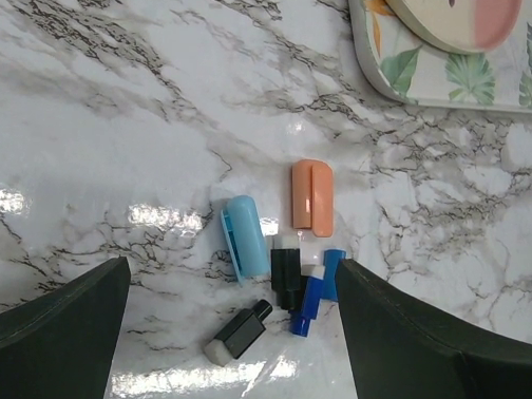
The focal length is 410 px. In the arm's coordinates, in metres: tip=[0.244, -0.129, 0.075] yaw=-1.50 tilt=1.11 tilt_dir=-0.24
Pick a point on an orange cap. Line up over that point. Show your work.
Orange cap: at (311, 175)
Where the gripper would land: (171, 272)
Offset right in the image ≈ 0.074 m
Offset up in the image ≈ 0.053 m
Image right, in the arm's axes = (cos(yaw), sin(yaw)) = (cos(-1.50), sin(-1.50)) = (0.071, -0.997)
Image up, in the arm's axes = (-sin(yaw), cos(yaw)) = (0.997, 0.071)
Move = offset right × image right + offset up × image up = 0.074 × (0.071, -0.997) + 0.053 × (0.997, 0.071) = (0.058, -0.070) m
Goal = tip + move = (0.244, -0.129) + (0.058, -0.070) = (0.302, -0.199) m
Distance to move = √(0.058² + (-0.070)²) = 0.091 m
Lined up already (within 0.02 m)? 0.091 ≥ 0.02, so no
